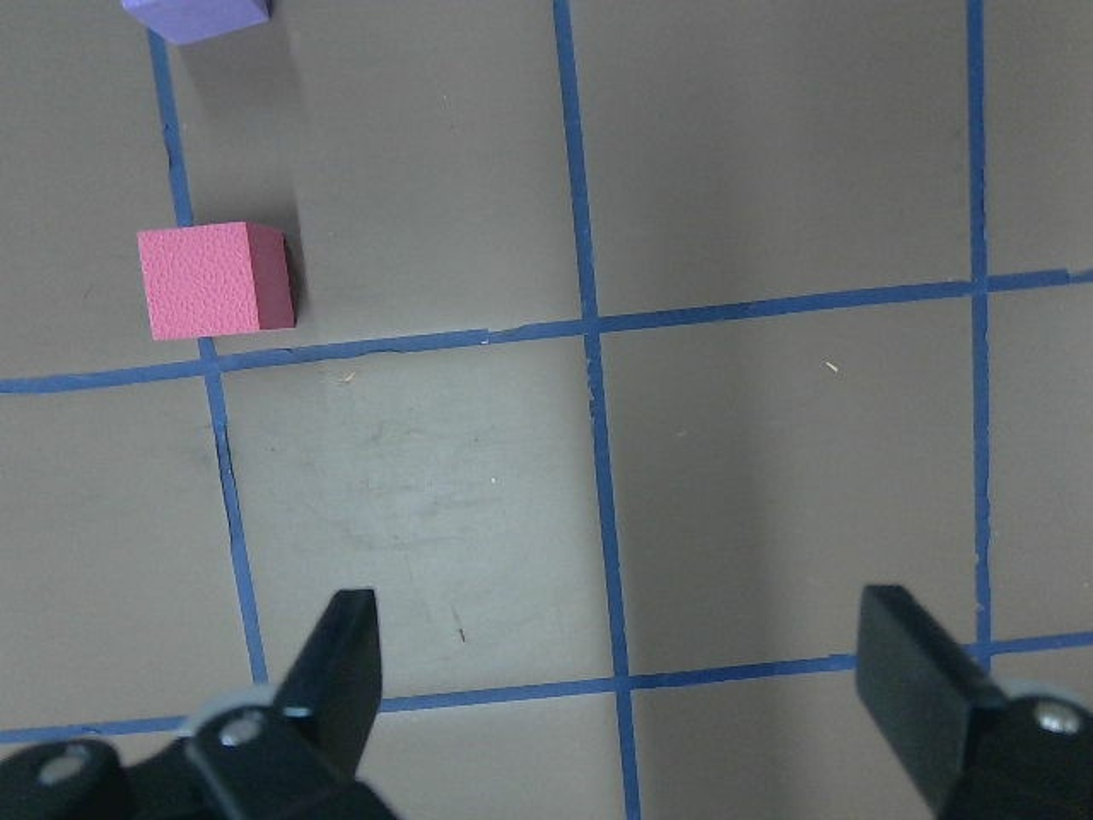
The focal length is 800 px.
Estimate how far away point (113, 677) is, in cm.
53.4
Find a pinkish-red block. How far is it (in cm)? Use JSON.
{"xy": [214, 277], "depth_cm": 43.3}
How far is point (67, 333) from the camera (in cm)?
49.9
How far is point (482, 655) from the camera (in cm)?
53.0
